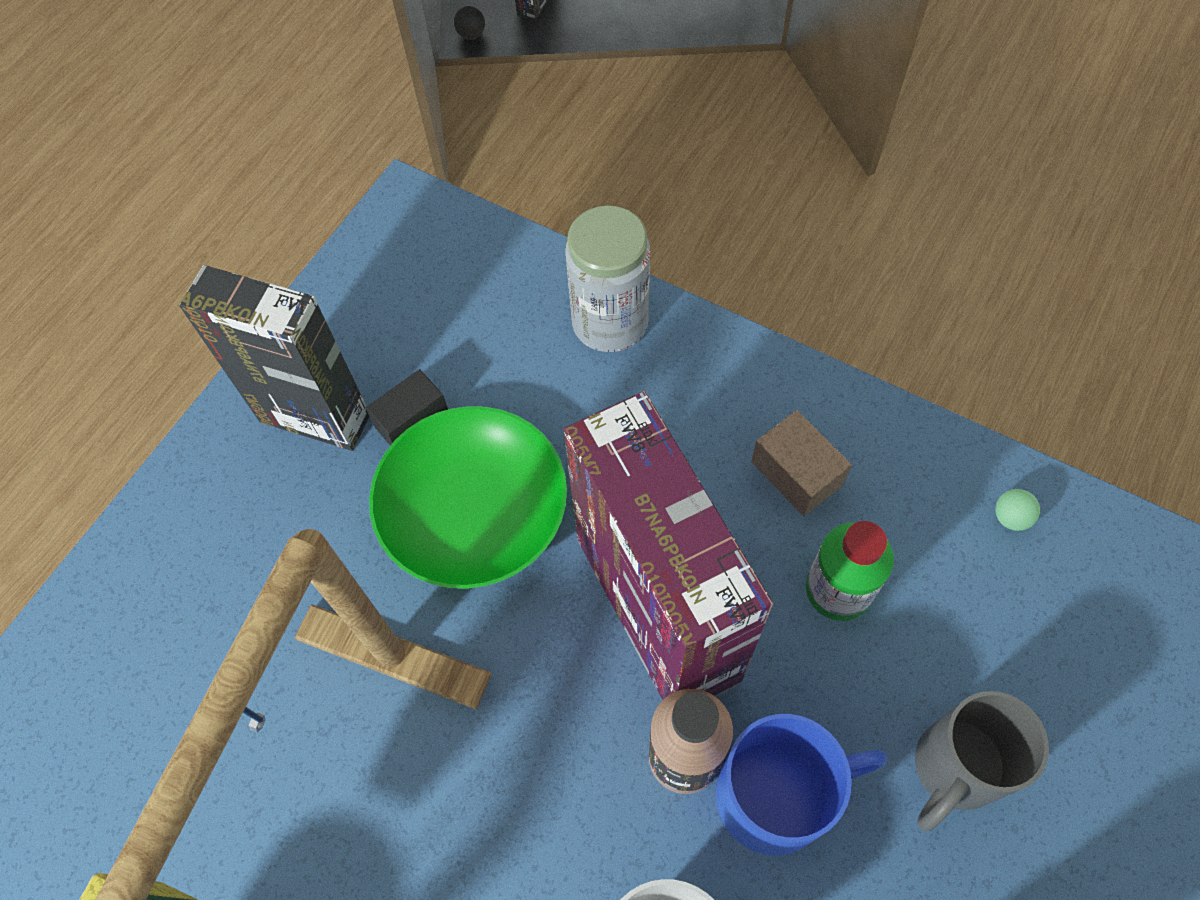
From the lens, the bottle located at 689,740 is about 68cm away.
From the viewpoint of this photo, the spot at pixel 705,105 is 189cm away.
The estimated depth of the mug located at 787,783 from the camera is 80cm.
The distance from the box located at 800,462 to the mug located at 787,783 is 25cm.
From the viewpoint of this photo, the box located at 800,462 is 87cm away.
Seen from the camera, the bowl located at 467,497 lies at a depth of 91cm.
Going straight from the bottle located at 689,740 to the bowl located at 467,497 covers 32cm.
The spot at pixel 69,334 lies at a distance from the spot at pixel 221,340 of about 107cm.
